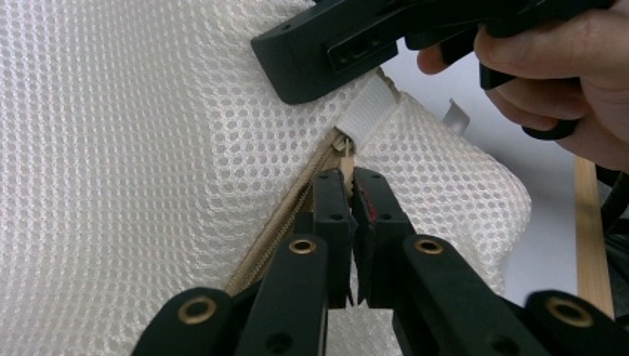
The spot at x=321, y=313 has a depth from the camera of 5.5 cm.
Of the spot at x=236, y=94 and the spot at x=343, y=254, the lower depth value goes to the spot at x=343, y=254.
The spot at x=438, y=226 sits 14.8 cm from the camera.
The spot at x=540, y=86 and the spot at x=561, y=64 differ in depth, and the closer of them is the spot at x=561, y=64.
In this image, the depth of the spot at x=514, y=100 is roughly 14.2 cm.
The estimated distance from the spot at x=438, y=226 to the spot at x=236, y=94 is 10.8 cm.
